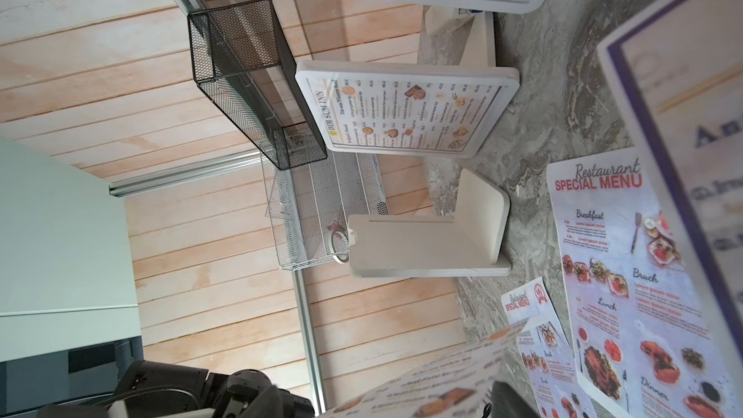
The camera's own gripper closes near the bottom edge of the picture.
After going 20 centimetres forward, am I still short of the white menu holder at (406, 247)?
Yes.
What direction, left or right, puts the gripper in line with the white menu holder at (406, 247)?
right
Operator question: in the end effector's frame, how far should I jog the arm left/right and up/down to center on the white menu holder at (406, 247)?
2.2 centimetres right, 10.6 centimetres down.
